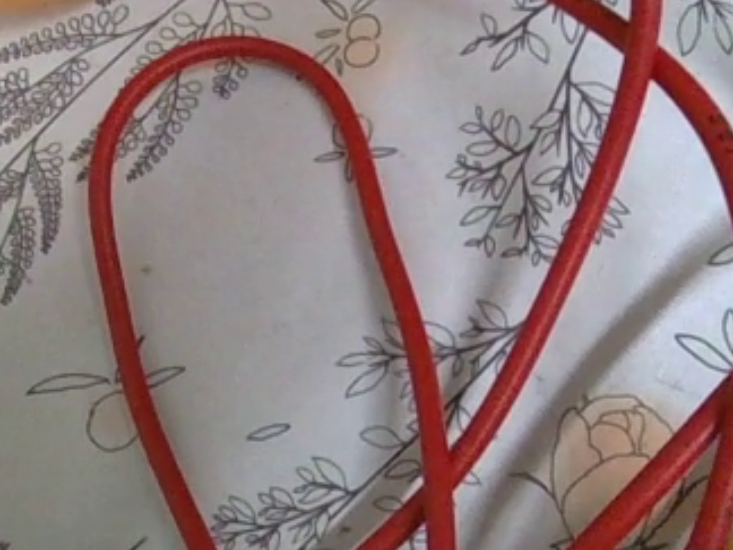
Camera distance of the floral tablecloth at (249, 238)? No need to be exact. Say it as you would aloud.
twelve centimetres
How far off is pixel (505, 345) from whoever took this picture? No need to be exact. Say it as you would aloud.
twelve centimetres
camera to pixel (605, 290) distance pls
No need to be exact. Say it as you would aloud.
twelve centimetres
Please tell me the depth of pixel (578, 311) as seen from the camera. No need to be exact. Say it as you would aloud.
twelve centimetres
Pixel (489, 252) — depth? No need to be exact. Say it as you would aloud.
twelve centimetres
